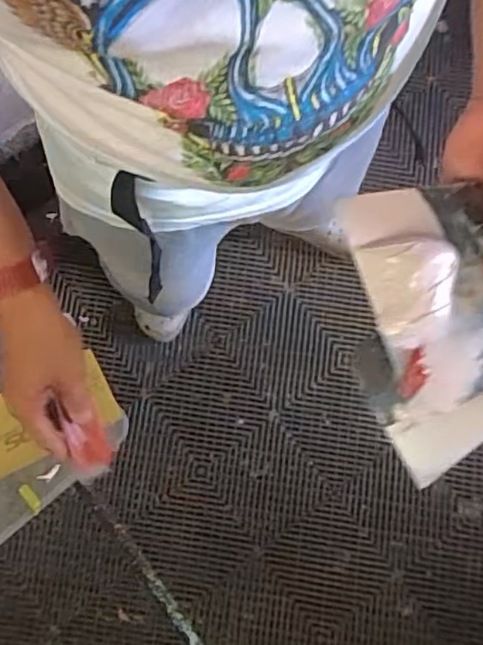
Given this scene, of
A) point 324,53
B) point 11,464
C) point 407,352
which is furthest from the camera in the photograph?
point 11,464

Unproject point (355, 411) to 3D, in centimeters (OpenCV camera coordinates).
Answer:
(23.9, 19.2, 140.5)

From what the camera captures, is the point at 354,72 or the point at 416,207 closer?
the point at 354,72

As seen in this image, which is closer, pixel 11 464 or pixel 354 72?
pixel 354 72

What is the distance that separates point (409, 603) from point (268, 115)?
1.275 m

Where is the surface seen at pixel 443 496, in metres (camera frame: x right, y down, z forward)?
(0.425, 0.375, 1.432)

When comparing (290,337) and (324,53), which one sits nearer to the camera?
(324,53)

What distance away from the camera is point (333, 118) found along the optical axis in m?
0.391

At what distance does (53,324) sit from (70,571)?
985mm

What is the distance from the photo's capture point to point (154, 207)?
56.3cm

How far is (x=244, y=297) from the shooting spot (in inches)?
55.82

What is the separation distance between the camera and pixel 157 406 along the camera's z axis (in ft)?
4.560

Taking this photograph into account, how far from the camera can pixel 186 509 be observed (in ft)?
4.424

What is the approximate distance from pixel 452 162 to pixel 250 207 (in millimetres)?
219

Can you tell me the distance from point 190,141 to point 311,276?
108.8 centimetres

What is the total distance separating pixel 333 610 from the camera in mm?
1332

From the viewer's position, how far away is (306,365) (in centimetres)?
140.9

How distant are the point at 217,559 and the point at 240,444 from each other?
24.2cm

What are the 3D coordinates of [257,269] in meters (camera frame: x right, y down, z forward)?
(0.030, -0.122, 1.437)

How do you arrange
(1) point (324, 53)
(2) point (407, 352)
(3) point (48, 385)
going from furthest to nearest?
1. (3) point (48, 385)
2. (2) point (407, 352)
3. (1) point (324, 53)

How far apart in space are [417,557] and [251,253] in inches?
29.12

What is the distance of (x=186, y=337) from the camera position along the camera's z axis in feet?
4.653

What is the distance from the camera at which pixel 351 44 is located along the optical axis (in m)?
0.338
